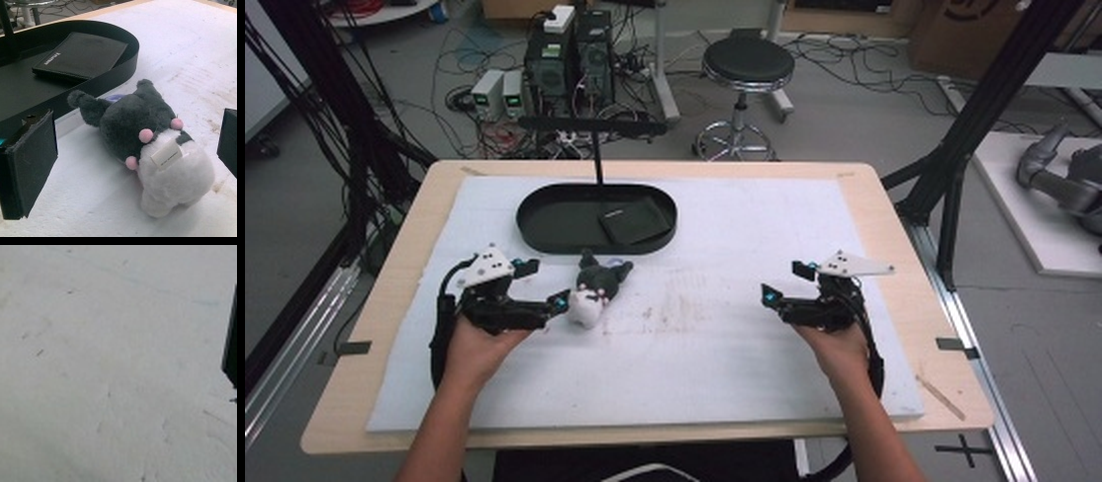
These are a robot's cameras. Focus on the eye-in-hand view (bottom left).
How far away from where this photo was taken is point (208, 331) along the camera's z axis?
0.220m

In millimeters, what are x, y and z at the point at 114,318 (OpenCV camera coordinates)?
(-3, -25, 224)

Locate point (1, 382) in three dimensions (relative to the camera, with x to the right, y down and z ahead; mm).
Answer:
(-58, 9, 193)

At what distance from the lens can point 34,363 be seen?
20.2 centimetres

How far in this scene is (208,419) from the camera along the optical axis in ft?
0.614

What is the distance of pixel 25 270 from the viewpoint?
0.248 metres

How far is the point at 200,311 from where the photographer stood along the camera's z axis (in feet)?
0.752

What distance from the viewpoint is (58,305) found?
9.00 inches

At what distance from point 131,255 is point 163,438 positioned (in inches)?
5.07

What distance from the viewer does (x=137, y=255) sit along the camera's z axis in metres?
0.260

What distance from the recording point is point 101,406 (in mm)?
188

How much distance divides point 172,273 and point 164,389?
86 millimetres

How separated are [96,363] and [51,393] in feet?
0.091

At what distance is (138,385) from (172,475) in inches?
1.75

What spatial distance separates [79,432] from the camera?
0.588 feet

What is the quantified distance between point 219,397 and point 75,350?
0.071 m

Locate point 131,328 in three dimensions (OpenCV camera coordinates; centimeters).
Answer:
(0.6, -1.9, 21.9)

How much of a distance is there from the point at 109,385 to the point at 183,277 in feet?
0.298
